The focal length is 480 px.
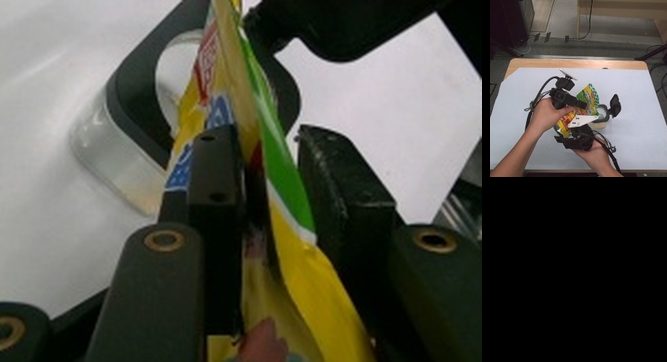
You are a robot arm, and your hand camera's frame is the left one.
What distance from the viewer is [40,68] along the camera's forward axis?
245 millimetres

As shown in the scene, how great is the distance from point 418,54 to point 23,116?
326 mm

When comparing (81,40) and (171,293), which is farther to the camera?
(81,40)

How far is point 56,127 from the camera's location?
0.802ft

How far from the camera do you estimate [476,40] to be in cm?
120.9

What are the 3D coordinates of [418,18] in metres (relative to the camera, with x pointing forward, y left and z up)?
(0.193, -0.071, 0.065)

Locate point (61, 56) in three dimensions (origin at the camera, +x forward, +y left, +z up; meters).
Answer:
(0.252, 0.097, 0.067)

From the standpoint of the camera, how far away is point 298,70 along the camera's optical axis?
1.116 feet

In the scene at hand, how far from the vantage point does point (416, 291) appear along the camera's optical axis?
66mm

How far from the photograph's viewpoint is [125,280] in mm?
64

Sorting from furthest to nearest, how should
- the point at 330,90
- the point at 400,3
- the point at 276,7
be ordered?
the point at 330,90 → the point at 276,7 → the point at 400,3

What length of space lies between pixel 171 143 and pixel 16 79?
4.26 inches

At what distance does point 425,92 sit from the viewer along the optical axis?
0.410 metres

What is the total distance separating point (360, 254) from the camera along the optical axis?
8.1 cm

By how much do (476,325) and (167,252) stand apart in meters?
0.041

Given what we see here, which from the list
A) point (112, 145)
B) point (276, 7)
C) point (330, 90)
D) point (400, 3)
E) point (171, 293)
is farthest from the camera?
point (330, 90)

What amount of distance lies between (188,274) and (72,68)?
0.717ft

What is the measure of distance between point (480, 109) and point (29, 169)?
1.292 feet

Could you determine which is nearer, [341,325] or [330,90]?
[341,325]

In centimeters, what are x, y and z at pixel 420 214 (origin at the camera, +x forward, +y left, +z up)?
(38.0, -13.9, -2.5)

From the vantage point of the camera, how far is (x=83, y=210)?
244mm

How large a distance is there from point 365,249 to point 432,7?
0.144 m
